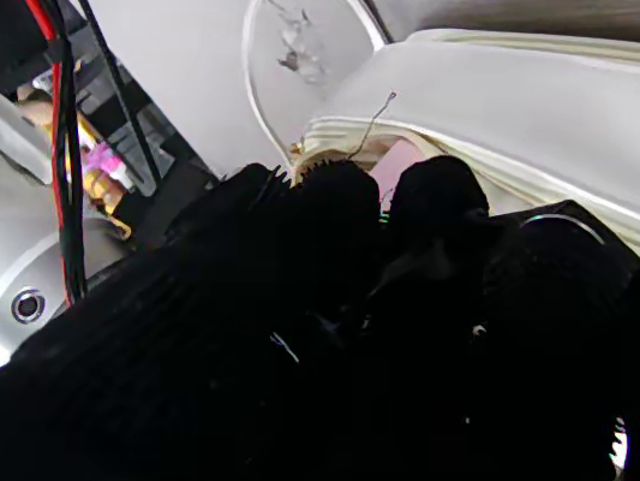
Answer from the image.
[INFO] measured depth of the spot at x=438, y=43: 26.8 centimetres
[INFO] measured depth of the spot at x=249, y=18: 43.4 centimetres
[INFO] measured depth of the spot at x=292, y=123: 54.2 centimetres
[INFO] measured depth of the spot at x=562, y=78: 21.6 centimetres
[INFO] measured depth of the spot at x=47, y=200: 26.2 centimetres
